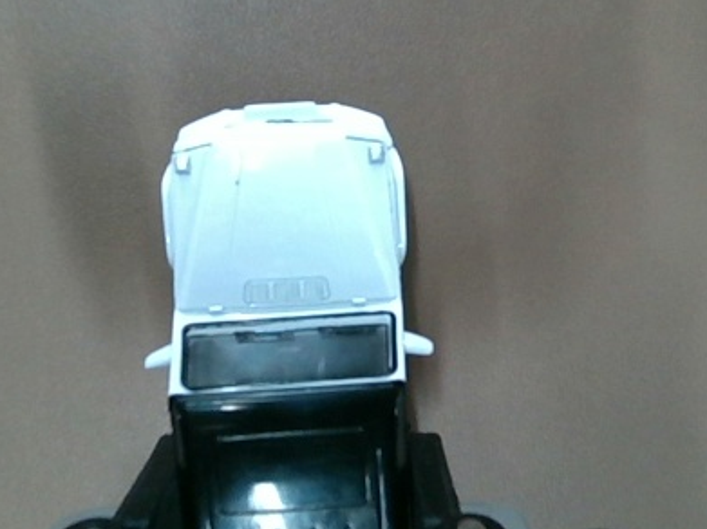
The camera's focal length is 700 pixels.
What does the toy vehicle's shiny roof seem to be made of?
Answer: Glossy plastic, by the look
Which sits in front relative to the camera, the white jeep toy at (284, 235) or the point at (445, 280)? Reply in plain English.
Answer: the white jeep toy at (284, 235)
Estimate how far the point at (188, 340) lies from the white jeep toy at (284, 235) in the physical scene. Give it in centimetres. Round it. Reply in plain English.
Answer: Roughly 3 cm.
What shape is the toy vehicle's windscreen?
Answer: It's a wide rectangle with slightly rounded corners.
What is the true 3D distance from the point at (463, 338) to the point at (145, 436)? Give it in centimetres. Round it. Reply in plain English.
Answer: Just about 8 cm.
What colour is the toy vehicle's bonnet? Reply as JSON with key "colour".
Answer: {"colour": "white"}
Can you tell if the point at (160, 296) is closer to the camera than the point at (188, 340)?
Answer: No
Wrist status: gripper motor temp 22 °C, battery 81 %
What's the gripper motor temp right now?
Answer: The gripper motor is at 22 °C.
